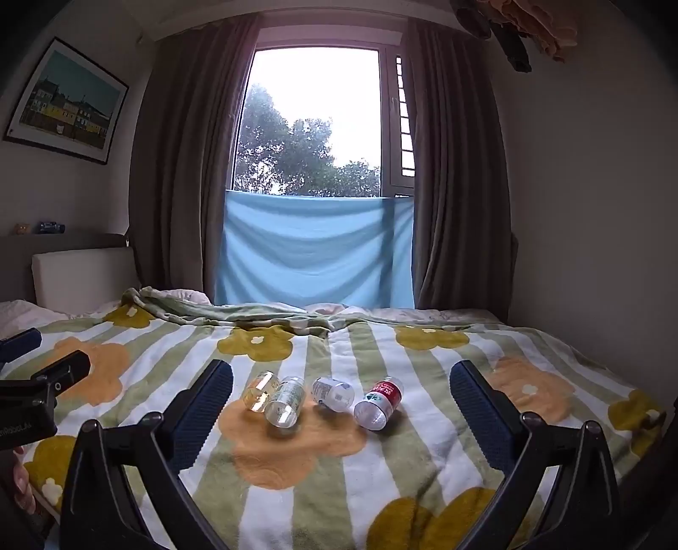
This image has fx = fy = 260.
Q: What is the distance between the camera and point column 394, row 119? In m, please. Digits only.
A: 1.29
Q: How far into the scene is point column 412, row 146, counting from the camera? In m, please. Digits only.
A: 1.33
Q: From the camera, how far is point column 330, row 336? In m, please. Digits only.
A: 0.87
Q: Which is further off, point column 448, row 252 or point column 155, row 366?
A: point column 448, row 252
Q: Along the viewing direction, how far away is point column 472, row 202? In m, please. Digits only.
A: 1.19
Q: camera to point column 308, row 75 distance pls
In m, please. Digits only.
A: 1.23
Q: how far point column 394, row 119 from point column 472, row 202
In m, please. Digits only.
A: 0.68
